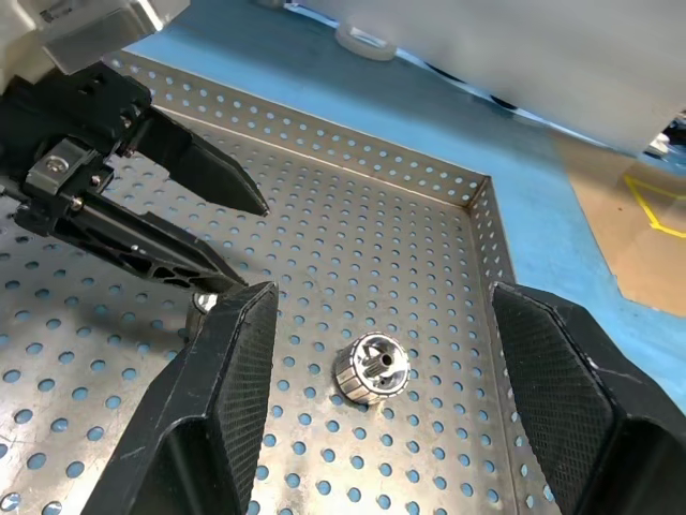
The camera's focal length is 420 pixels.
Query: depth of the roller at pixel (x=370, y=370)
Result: ~8.8 inches
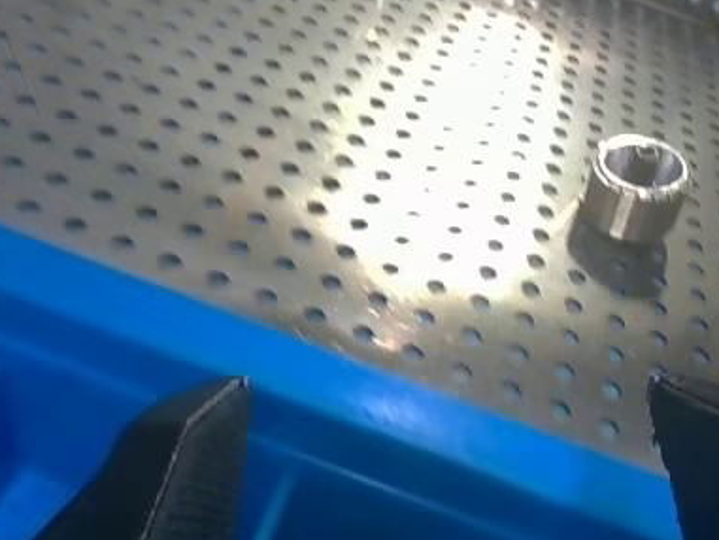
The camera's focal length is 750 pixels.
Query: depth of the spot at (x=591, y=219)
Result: ~11.0 inches
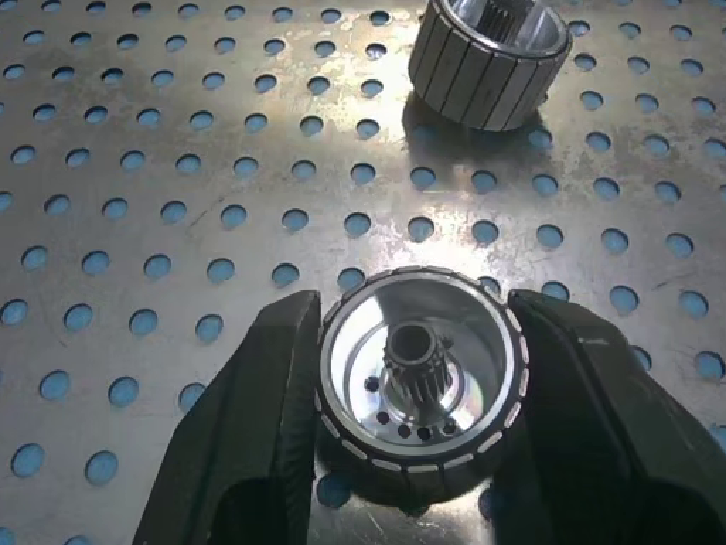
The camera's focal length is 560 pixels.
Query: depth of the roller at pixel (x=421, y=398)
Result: ~3.7 inches
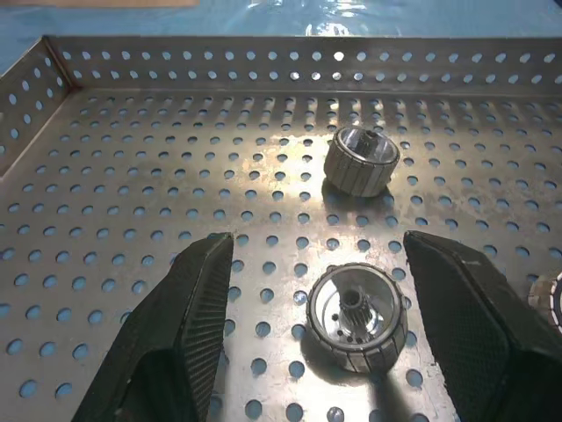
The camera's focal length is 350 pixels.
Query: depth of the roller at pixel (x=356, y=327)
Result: ~4.8 inches
